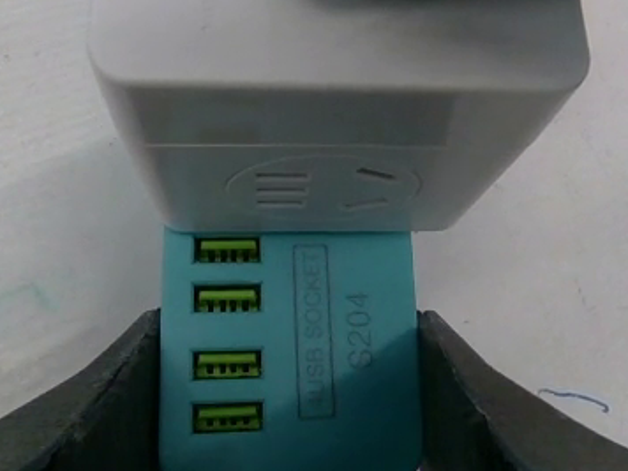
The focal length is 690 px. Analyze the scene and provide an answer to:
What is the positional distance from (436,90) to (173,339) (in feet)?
0.237

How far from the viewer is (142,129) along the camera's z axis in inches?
3.29

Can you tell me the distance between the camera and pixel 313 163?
0.307ft

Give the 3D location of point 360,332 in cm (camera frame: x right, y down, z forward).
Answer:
(0.9, 1.8, 12.8)

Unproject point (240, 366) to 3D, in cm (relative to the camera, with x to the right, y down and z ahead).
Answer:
(-1.3, 2.4, 12.6)

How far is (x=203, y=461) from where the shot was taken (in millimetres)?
122

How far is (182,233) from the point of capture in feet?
0.425

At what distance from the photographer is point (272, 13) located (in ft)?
0.251

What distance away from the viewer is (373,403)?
0.126 m

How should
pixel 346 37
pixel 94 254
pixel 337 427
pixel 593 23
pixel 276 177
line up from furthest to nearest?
1. pixel 593 23
2. pixel 94 254
3. pixel 337 427
4. pixel 276 177
5. pixel 346 37

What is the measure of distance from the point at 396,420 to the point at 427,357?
1.3 cm

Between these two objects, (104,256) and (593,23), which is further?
(593,23)

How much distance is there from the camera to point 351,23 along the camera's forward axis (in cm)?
7.7

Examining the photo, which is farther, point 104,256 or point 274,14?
point 104,256

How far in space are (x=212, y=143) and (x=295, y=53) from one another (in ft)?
0.060

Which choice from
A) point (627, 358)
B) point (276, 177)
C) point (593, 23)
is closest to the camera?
point (276, 177)

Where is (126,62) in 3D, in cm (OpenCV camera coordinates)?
(-2.0, -1.9, 7.4)

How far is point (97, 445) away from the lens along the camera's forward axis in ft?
0.310

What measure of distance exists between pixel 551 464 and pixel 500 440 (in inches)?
0.40

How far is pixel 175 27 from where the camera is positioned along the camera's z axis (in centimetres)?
7.5

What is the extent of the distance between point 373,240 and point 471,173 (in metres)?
0.037

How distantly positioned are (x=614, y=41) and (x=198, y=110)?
0.226 metres

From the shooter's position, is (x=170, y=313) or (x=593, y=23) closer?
(x=170, y=313)
